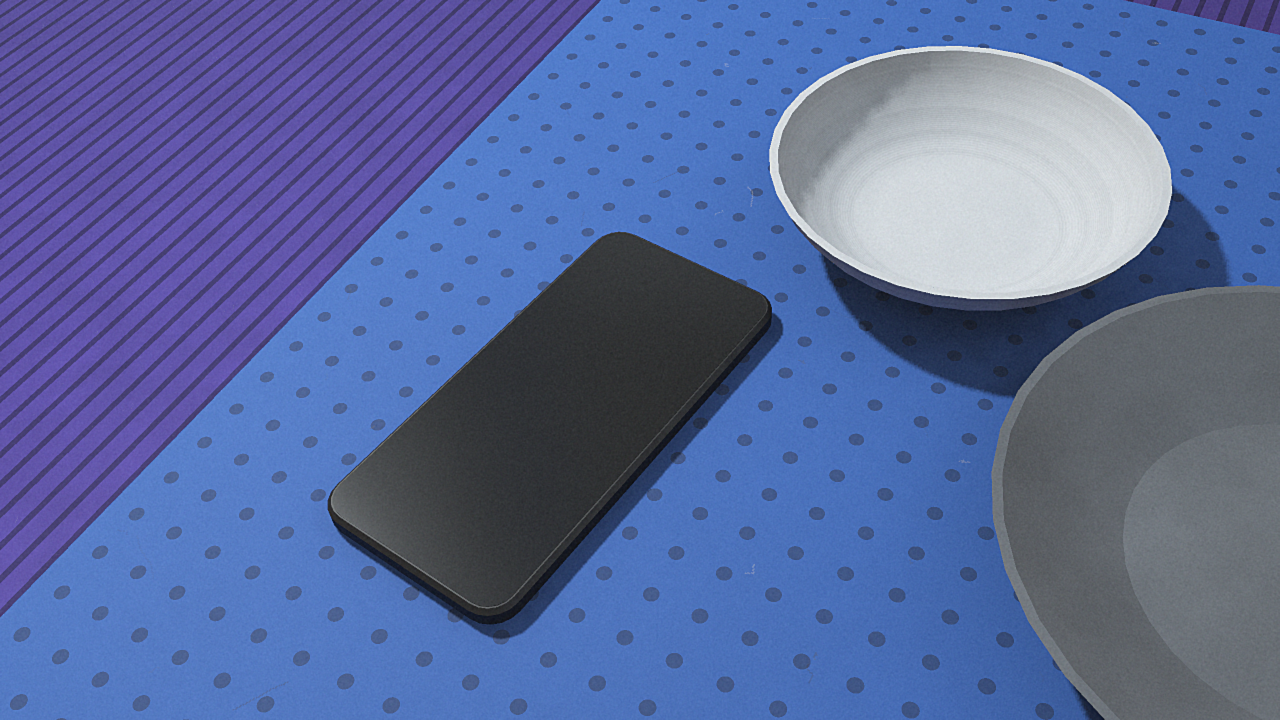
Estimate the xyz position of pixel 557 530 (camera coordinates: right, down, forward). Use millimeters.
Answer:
(-25, 51, 372)

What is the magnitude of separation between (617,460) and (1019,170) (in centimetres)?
20.3

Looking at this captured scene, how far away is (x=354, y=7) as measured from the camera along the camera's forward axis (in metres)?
1.709

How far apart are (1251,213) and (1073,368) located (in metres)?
0.130

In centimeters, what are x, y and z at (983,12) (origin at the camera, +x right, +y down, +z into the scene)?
(15.3, -15.4, 55.3)

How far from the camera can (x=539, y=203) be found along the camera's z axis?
19.03 inches

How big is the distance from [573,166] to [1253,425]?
0.262 metres

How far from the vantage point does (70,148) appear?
153.1 cm

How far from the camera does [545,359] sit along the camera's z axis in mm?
418

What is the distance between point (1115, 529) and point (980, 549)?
0.129ft

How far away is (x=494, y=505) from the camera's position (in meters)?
0.379

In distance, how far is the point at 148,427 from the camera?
1.225 meters

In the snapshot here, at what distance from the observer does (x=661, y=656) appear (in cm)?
35.1

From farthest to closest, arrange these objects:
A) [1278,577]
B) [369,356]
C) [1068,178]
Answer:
[1068,178] → [369,356] → [1278,577]

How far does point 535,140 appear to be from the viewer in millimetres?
509

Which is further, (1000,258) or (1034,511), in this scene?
(1000,258)

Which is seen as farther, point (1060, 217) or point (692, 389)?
point (1060, 217)
